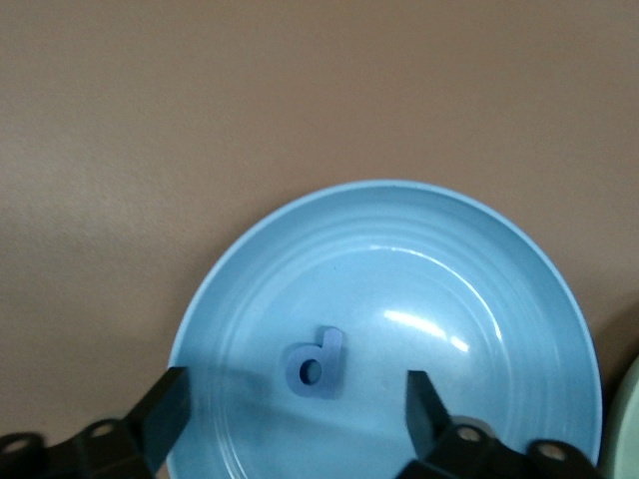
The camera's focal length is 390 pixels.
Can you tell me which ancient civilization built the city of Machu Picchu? Machu Picchu was built by the Inca civilization in the 15th century.
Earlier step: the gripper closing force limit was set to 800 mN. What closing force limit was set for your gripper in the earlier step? The gripper closing force limit was set to 800 mN.
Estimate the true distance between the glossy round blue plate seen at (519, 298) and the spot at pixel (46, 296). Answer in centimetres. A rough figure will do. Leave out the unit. 23
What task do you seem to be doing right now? I seem to be picking up or placing a small letter-shaped piece on a plate.
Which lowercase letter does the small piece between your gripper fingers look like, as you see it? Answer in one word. d
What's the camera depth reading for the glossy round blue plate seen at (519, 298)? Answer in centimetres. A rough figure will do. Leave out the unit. 19
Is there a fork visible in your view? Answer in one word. No
